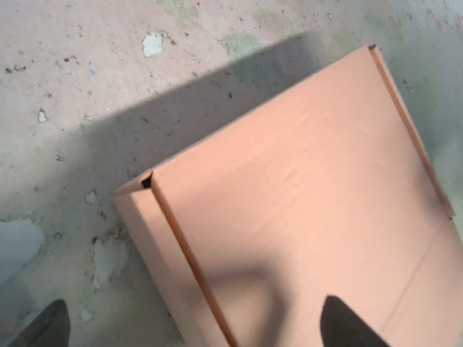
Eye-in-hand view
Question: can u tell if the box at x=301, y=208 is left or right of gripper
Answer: Right.

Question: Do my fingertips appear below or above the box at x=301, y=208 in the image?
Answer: In the image, the fingertips are below the box at x=301, y=208.

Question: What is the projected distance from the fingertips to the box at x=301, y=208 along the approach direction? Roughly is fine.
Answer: 0.03 meters more.

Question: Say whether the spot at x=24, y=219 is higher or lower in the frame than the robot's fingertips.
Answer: The spot at x=24, y=219 is higher in the frame.

